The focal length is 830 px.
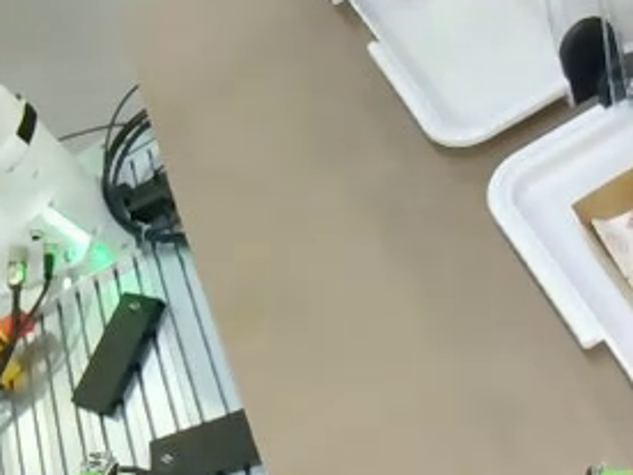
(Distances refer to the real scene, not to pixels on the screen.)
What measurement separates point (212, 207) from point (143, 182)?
0.289 meters

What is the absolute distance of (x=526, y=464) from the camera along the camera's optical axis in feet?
1.798

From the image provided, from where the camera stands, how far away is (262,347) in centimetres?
69.4

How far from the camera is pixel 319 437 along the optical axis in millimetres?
625

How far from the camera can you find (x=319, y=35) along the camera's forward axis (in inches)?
35.12

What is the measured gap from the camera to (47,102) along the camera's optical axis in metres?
2.689

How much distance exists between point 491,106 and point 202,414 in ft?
1.407

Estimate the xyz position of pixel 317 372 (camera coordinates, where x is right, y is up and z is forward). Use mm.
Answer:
(1, -108, 659)

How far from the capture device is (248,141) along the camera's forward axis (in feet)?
2.760

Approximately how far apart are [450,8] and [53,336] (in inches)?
24.32

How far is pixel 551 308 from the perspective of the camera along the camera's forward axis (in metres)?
0.606

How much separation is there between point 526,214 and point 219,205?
30.7 centimetres

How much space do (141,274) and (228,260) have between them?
0.283 meters

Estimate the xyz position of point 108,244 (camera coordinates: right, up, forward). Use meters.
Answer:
(-0.263, -0.008, 1.035)

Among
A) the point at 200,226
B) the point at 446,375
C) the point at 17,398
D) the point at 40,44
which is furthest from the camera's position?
the point at 40,44

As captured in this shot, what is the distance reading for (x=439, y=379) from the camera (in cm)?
61.1

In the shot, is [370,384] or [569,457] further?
[370,384]

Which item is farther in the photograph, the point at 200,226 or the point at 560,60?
the point at 200,226

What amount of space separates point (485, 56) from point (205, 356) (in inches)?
16.97

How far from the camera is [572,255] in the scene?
615 millimetres

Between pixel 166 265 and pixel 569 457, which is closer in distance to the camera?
pixel 569 457

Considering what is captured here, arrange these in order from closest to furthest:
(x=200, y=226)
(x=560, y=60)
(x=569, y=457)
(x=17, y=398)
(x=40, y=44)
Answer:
(x=569, y=457), (x=560, y=60), (x=200, y=226), (x=17, y=398), (x=40, y=44)

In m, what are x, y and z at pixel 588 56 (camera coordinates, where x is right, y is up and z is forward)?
(0.225, 0.151, 0.656)
